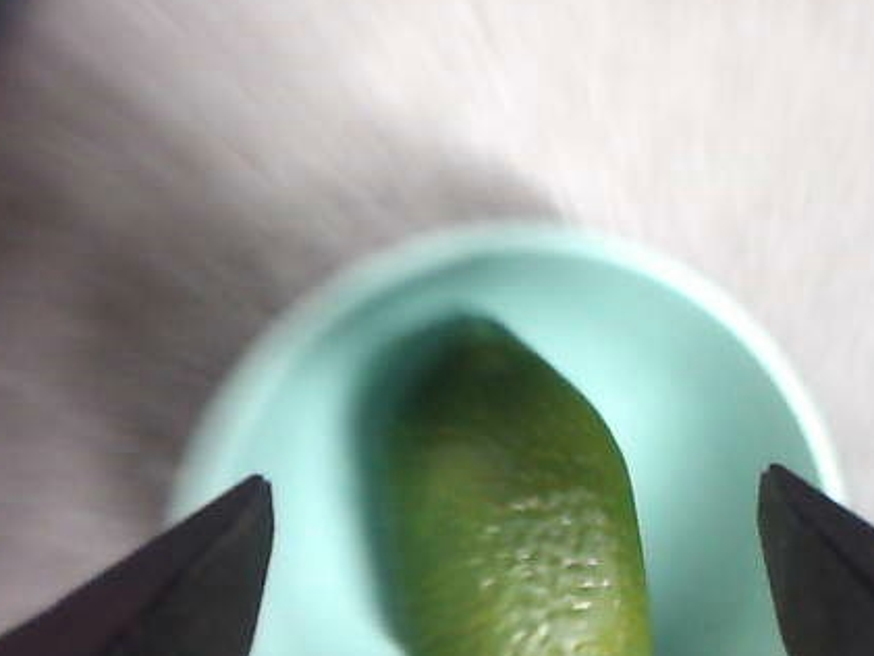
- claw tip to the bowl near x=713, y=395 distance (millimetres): 85
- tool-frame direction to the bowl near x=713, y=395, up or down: down
